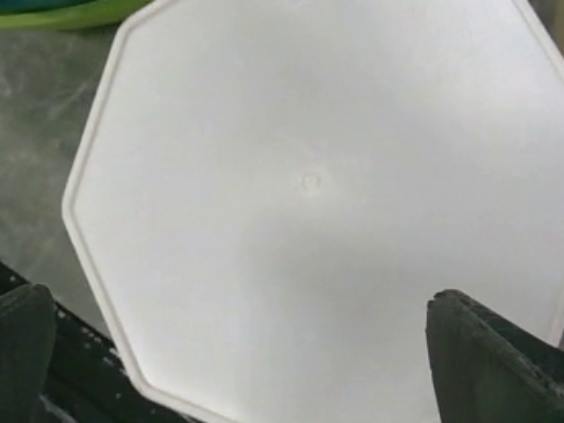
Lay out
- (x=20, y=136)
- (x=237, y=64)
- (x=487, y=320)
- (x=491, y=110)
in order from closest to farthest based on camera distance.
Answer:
(x=487, y=320) → (x=491, y=110) → (x=237, y=64) → (x=20, y=136)

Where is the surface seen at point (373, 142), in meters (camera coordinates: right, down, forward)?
(0.026, -0.020, 0.207)

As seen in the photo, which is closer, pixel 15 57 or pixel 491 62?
pixel 491 62

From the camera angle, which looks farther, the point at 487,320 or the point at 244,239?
the point at 244,239

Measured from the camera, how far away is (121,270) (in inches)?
8.62

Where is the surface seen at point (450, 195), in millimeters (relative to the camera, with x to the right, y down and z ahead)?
(47, -5, 199)

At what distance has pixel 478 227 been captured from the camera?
19.6cm

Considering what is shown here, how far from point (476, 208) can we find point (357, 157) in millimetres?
37

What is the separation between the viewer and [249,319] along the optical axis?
0.21 meters

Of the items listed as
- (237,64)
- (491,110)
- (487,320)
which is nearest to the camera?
(487,320)

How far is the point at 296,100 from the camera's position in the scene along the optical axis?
8.42 inches

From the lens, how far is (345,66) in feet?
0.69

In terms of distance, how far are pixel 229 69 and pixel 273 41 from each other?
16 millimetres

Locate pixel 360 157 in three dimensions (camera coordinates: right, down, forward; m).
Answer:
(0.023, -0.016, 0.207)

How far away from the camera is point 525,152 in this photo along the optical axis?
0.20 metres

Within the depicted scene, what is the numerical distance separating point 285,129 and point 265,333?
0.06 metres

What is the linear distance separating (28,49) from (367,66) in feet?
1.44

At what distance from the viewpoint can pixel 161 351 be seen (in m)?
0.21

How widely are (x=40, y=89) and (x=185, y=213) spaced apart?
0.40 metres

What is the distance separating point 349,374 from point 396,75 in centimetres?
8.7

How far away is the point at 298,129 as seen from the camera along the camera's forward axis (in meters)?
0.21

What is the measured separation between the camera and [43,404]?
0.53m

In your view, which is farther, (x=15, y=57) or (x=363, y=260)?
(x=15, y=57)
